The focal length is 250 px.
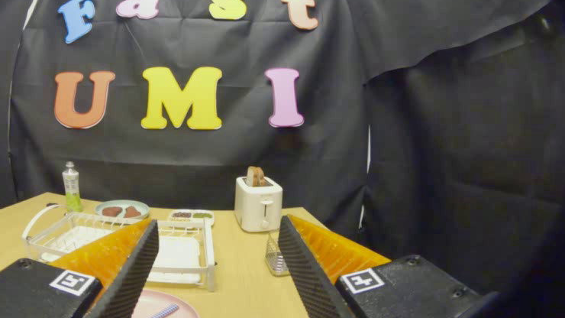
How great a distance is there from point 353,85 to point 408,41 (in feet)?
1.338

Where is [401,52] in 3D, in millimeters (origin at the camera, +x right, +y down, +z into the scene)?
(516, -452, 825)

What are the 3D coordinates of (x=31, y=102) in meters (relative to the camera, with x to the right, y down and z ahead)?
(-1.137, -0.252, 0.654)

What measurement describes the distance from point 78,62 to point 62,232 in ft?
2.878

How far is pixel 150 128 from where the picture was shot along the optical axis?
2.970ft

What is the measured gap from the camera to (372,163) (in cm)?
114.0

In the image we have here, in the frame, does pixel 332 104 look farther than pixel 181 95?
Yes

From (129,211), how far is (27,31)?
1.232 metres

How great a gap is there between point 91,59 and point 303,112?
3.381 ft

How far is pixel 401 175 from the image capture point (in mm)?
945

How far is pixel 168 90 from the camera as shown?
91.7cm

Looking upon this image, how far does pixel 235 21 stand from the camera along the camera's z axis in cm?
98.2

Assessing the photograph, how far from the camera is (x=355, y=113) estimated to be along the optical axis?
1.135 m

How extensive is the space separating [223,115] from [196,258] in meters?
0.697

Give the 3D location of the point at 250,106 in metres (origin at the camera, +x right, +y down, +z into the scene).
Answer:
(-0.133, -0.257, 1.032)

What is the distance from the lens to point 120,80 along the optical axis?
834 millimetres

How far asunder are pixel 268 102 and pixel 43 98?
1074 millimetres

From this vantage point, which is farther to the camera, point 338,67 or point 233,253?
point 338,67

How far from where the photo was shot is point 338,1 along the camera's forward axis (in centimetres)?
108.8

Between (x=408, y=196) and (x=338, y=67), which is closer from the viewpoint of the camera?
(x=408, y=196)

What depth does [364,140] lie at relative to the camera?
115.4 cm
